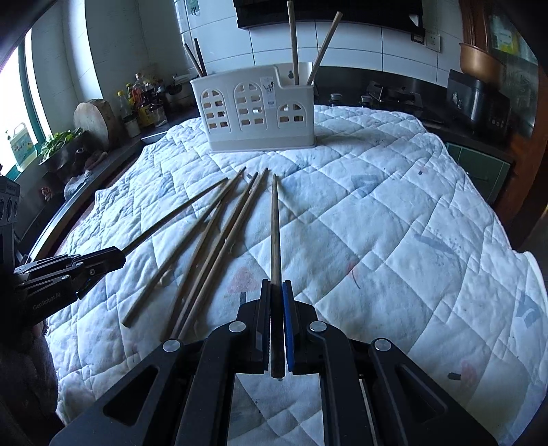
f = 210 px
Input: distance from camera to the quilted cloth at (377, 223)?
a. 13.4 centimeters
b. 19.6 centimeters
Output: b
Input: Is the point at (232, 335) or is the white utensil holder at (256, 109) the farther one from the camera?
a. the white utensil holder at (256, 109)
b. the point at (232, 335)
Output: a
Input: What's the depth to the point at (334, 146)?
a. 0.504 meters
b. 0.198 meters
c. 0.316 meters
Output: c
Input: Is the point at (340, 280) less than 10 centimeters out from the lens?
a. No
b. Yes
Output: a
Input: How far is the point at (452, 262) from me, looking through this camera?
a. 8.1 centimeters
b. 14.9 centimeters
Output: b
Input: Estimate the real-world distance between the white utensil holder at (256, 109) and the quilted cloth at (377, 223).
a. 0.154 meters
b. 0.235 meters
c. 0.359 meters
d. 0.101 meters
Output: b
